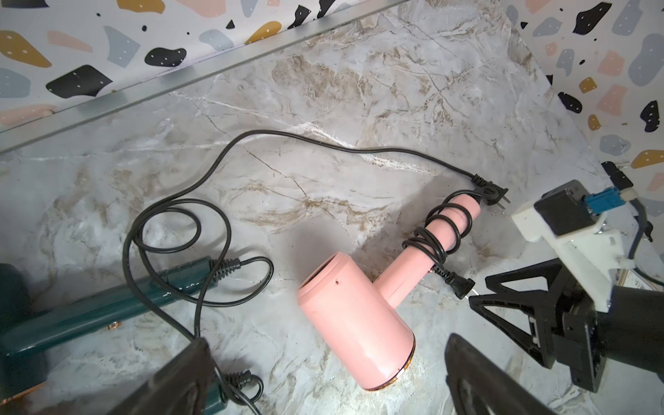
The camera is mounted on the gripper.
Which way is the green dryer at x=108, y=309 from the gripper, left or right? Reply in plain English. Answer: That's left.
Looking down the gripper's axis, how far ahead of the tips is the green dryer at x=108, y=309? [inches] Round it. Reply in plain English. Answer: Roughly 4 inches ahead of the tips.
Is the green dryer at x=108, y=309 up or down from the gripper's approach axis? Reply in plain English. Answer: You'd move down.
